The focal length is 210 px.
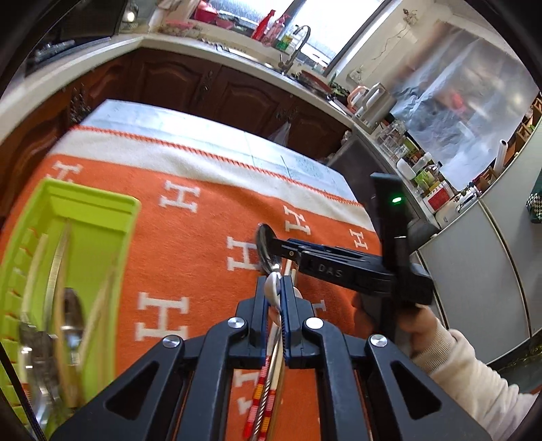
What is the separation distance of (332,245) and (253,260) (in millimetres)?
160

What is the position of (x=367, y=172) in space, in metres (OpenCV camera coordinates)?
(0.451, -0.268, 0.869)

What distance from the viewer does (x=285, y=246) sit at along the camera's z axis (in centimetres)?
22.2

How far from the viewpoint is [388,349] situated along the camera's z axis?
0.06 meters

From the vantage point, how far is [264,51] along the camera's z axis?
93.1 cm

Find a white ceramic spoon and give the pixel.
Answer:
(273,290)

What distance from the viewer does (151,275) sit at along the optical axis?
0.17m

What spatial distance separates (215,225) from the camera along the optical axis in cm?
24.2

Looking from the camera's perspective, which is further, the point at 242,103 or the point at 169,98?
the point at 242,103

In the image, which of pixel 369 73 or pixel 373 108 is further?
pixel 369 73

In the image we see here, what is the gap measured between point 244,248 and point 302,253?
0.09 metres

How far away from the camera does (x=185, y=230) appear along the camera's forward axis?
0.22m

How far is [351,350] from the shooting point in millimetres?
64

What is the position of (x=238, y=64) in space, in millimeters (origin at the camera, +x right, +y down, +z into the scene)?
(-118, -626, 602)

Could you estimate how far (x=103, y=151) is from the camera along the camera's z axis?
20.5cm

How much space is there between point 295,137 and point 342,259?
0.93m

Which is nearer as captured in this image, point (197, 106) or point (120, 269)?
point (120, 269)

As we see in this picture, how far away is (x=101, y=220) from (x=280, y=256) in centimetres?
19.5

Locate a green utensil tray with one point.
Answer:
(88, 244)
